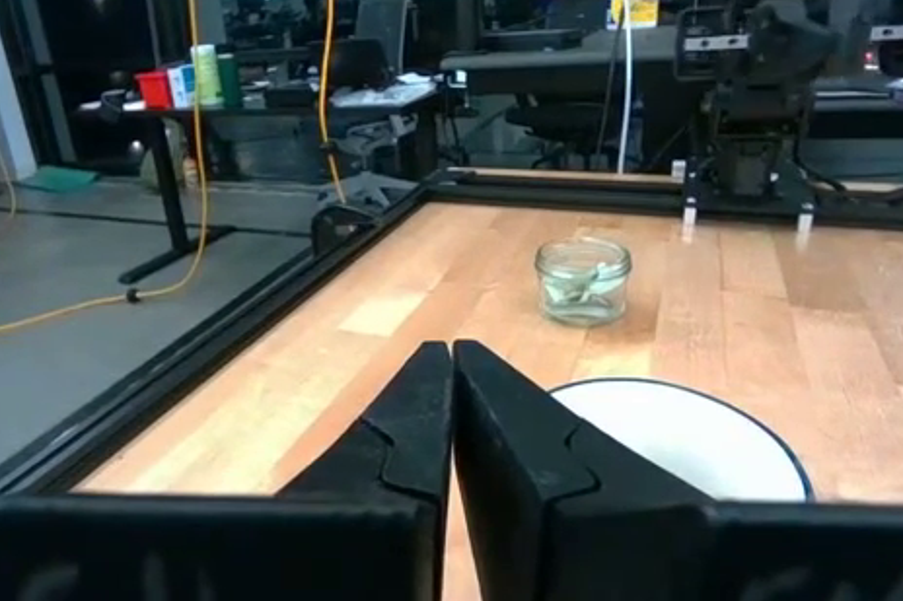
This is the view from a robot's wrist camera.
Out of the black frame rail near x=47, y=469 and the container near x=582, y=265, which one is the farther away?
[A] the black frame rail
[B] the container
[B]
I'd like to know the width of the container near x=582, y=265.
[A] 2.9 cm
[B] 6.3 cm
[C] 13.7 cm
[B]
